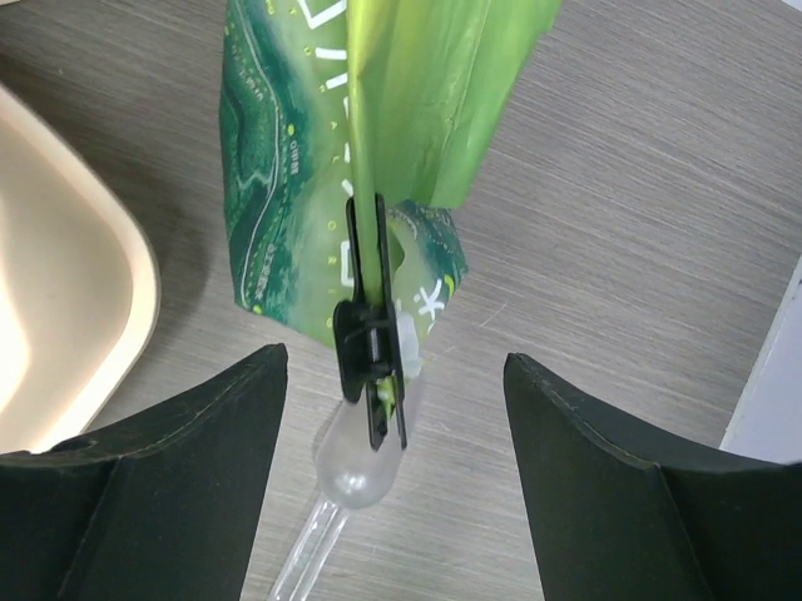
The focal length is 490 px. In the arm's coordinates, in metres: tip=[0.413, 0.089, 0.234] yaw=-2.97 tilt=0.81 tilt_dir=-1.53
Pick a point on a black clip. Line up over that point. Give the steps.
Black clip: at (366, 331)
Spot straight below the gripper: (386, 346)
Offset right in the image ≈ -0.007 m
Offset up in the image ≈ 0.006 m
Image right, in the arm's axes = (cos(yaw), sin(yaw)) = (cos(-2.97), sin(-2.97)) = (-0.985, -0.171)
Image up, in the arm's axes = (-sin(yaw), cos(yaw)) = (0.171, -0.985)
Move = offset right * image right + offset up * image up = -0.007 * (-0.985, -0.171) + 0.006 * (0.171, -0.985) = (0.008, -0.005) m
Target = tip + move = (0.413, 0.089) + (0.008, -0.005) = (0.421, 0.084) m
Length of the move = sqrt(0.008^2 + (-0.005)^2) = 0.009 m
Lined up before moving (within 0.02 m)? 0.009 < 0.02, so yes
